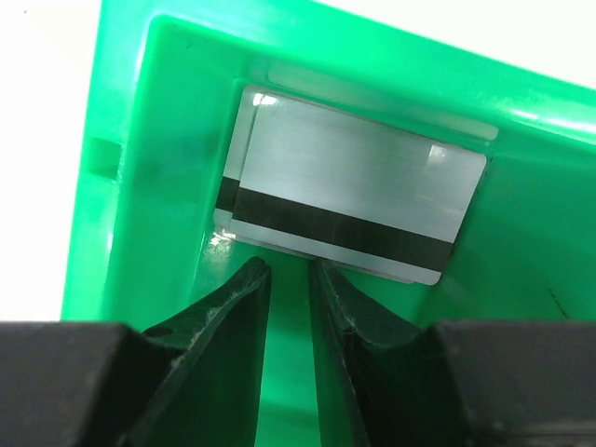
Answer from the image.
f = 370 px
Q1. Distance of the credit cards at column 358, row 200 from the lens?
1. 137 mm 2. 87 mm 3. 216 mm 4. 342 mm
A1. 1

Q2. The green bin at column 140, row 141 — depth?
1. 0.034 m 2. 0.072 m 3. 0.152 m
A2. 2

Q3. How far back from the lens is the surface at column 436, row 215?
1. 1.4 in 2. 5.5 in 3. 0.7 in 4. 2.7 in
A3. 2

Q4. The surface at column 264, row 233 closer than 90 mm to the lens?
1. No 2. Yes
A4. 1

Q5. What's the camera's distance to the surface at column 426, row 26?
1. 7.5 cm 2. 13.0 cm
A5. 2

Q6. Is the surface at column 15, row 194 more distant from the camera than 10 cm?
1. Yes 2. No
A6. 1

